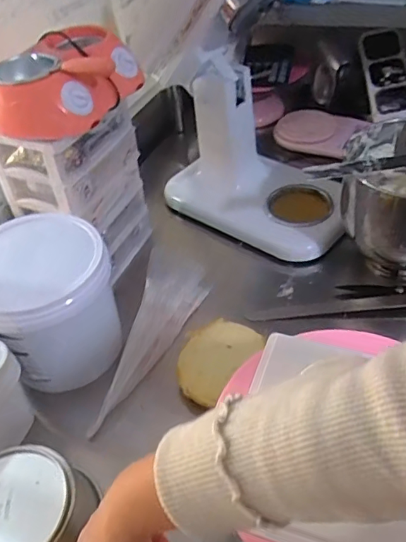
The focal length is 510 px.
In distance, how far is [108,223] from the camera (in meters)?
0.868

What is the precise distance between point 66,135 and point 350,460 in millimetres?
588

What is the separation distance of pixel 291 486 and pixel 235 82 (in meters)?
0.732

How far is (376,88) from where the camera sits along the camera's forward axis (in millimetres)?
1115

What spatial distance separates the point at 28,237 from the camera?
27.98 inches

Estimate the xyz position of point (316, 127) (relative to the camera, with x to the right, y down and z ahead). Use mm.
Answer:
(253, -320, 1130)

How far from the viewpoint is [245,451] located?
1.126 feet

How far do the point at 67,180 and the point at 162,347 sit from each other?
28.8 centimetres

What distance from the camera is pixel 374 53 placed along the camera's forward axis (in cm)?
113.7

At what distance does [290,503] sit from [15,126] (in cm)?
59.7

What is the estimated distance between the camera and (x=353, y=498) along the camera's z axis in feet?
1.055

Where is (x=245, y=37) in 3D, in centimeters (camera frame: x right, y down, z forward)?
(9.3, -50.4, 108.7)

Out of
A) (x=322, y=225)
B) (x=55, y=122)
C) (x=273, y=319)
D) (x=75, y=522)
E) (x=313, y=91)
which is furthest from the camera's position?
(x=313, y=91)

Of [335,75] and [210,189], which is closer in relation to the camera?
[210,189]

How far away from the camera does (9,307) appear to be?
639 mm

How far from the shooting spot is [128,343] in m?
0.757

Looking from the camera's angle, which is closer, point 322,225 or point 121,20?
point 322,225

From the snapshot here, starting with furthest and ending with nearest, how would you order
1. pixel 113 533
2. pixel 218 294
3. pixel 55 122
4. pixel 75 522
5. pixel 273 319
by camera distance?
pixel 218 294, pixel 273 319, pixel 55 122, pixel 75 522, pixel 113 533

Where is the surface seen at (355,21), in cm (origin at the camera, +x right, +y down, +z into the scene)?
(28.0, -46.0, 92.8)

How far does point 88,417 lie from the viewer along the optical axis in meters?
0.805

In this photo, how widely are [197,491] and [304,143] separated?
902mm

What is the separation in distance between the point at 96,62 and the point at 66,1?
0.355 meters

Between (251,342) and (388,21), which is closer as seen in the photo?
(251,342)
